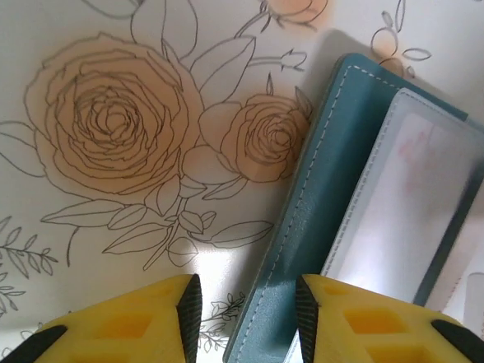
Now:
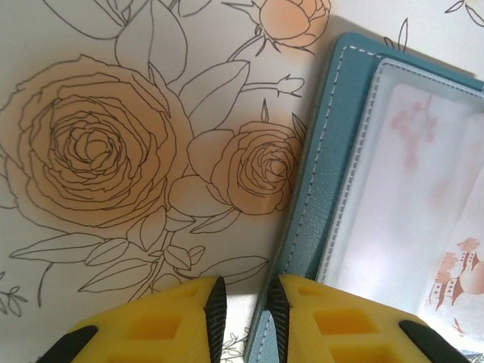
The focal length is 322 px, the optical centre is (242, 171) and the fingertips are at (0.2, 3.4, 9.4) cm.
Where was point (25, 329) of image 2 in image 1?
[56, 286]
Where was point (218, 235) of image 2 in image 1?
[227, 201]
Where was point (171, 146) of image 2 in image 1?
[184, 119]
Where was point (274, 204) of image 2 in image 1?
[279, 172]
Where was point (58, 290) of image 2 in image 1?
[85, 252]
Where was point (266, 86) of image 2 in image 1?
[271, 60]
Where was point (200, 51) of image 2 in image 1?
[209, 28]
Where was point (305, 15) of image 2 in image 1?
out of view
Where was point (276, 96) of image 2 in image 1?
[280, 70]
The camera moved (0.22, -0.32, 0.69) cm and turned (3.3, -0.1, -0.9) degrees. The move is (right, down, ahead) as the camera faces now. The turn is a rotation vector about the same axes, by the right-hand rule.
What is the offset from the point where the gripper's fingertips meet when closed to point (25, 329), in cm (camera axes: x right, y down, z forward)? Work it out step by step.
In image 1: (56, 286)
Lens distortion: small
Corrected for the turn = (56, 286) rotated by (-3.3, 0.1, 0.9) degrees = (51, 304)
Disparity in x = 51 − 25 = 26 px
Pixels from centre = 51 − 242 = -191 px
Depth = (focal length × move right − pixels from centre × move ahead) / disparity = (322 × 0.22 − (-191) × 0.69) / 26 = (70.84 − (-131.79)) / 26 = 202.63 / 26 = 7.8 cm
Right of the camera = (x − centre x) × depth / focal length = (25 − 242) × 7.8 / 322 = -5.3 cm
Down from the camera = (y − centre y) × depth / focal length = (329 − 171) × 7.8 / 322 = 3.8 cm
Offset = (right, down, depth) − fingertips = (-5.3, 3.8, 7.8) − (0.2, 3.4, 9.4) = (-5.5, 0.4, -1.6) cm
Between the fingers? no
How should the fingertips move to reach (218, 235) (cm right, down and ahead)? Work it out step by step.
In image 1: (227, 201)
Lens distortion: small
Corrected for the turn = (227, 201) rotated by (-3.3, 0.1, 0.9) degrees = (227, 220)
Disparity in y = 220 − 235 = -15 px
Pixels from centre = 220 − 171 = 49 px
Depth = (focal length × move down − pixels from centre × move ahead) / disparity = (322 × (-0.32) − 49 × 0.69) / (-15) = (-103.04 − 33.81) / (-15) = -136.85 / (-15) = 9.1 cm
Right of the camera = (x − centre x) × depth / focal length = (218 − 242) × 9.1 / 322 = -0.7 cm
Down from the camera = (y − centre y) × depth / focal length = (235 − 171) × 9.1 / 322 = 1.8 cm
Offset = (right, down, depth) − fingertips = (-0.7, 1.8, 9.1) − (0.2, 3.4, 9.4) = (-0.9, -1.6, -0.3) cm
Between the fingers? maybe
